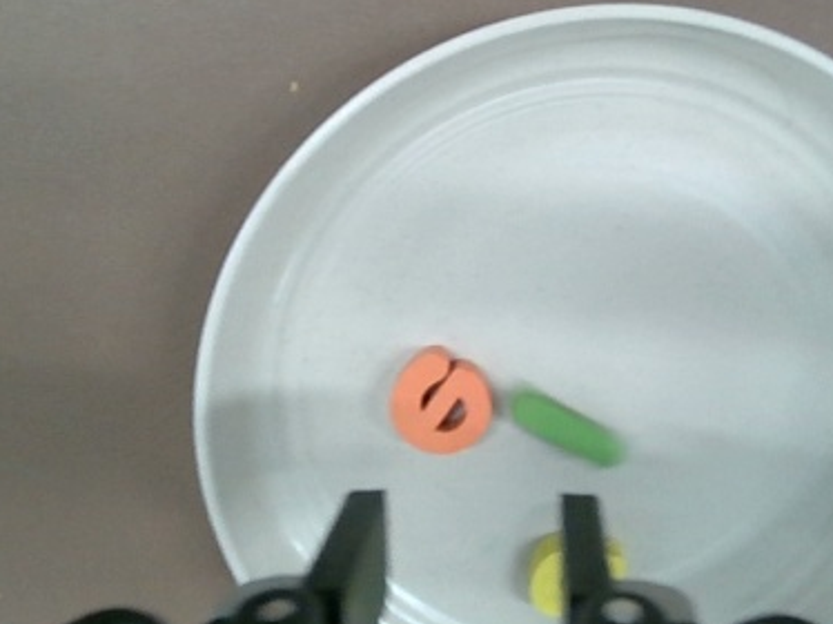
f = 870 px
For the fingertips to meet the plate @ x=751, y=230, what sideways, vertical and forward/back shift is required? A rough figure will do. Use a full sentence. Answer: The fingertips need to go 3 inches right, 2 inches up and 2 inches forward.
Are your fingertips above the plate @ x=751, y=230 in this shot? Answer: No.
